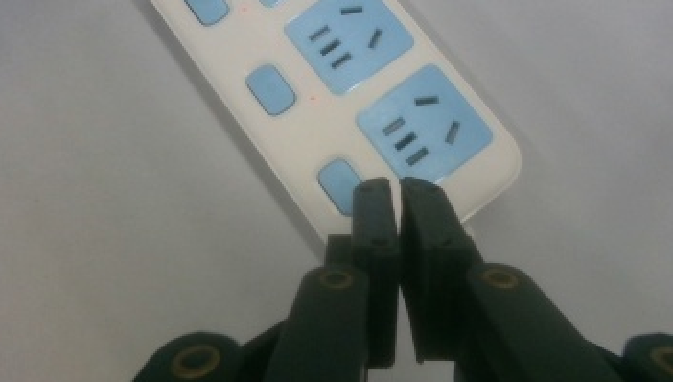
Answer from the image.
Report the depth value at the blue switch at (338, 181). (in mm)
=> Roughly 136 millimetres from the viewpoint.
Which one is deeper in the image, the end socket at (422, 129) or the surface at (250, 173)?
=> The surface at (250, 173) is the farther one.
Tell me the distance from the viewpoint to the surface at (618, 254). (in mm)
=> Somewhere near 154 millimetres.
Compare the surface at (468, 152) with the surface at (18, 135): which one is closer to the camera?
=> Closer: the surface at (468, 152)
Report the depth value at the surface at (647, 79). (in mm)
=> About 164 millimetres from the camera.
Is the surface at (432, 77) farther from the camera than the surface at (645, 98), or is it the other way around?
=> Probably the surface at (645, 98).
